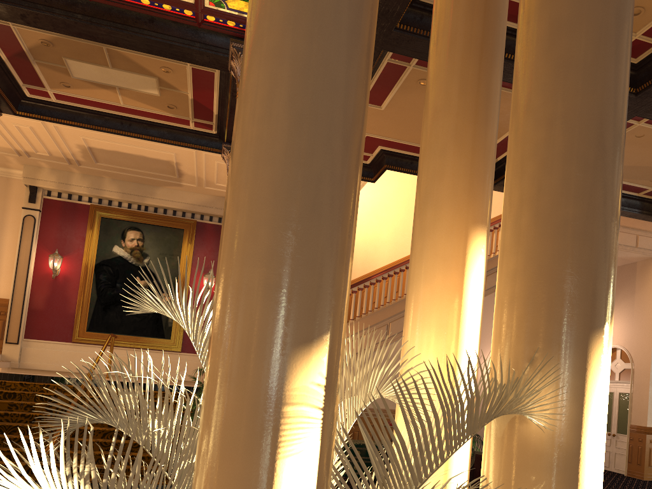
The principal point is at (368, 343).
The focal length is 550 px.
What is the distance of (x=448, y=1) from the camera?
248cm

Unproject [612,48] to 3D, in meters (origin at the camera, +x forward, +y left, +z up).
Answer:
(1.61, -0.69, 0.85)

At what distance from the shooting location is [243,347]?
130 centimetres

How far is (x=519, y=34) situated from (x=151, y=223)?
13.9 metres

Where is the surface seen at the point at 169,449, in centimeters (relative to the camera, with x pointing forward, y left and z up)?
(174, 62, -33)

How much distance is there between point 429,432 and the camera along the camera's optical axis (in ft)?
5.43

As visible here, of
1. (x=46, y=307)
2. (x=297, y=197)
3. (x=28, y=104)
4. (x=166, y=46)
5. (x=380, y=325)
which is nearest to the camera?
(x=297, y=197)

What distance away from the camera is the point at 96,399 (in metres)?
1.72

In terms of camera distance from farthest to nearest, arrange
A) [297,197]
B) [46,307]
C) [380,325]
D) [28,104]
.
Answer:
[46,307] → [380,325] → [28,104] → [297,197]

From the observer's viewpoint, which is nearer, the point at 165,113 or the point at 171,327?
the point at 165,113

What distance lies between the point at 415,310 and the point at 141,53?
24.4 ft

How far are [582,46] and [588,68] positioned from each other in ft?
0.23

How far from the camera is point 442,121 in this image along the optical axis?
7.96ft

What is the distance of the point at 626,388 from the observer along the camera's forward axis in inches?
591

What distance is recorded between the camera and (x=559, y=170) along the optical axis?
1.58 meters

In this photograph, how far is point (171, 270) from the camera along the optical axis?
1424 cm

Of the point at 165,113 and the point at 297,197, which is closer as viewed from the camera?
the point at 297,197

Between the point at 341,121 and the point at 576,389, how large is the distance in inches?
37.5

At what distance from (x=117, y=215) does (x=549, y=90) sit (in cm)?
1429

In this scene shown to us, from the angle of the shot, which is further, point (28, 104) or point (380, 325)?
point (380, 325)

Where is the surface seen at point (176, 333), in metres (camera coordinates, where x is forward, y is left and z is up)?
(14.18, 4.96, 0.25)

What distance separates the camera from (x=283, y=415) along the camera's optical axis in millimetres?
1294

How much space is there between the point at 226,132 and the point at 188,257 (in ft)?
18.2
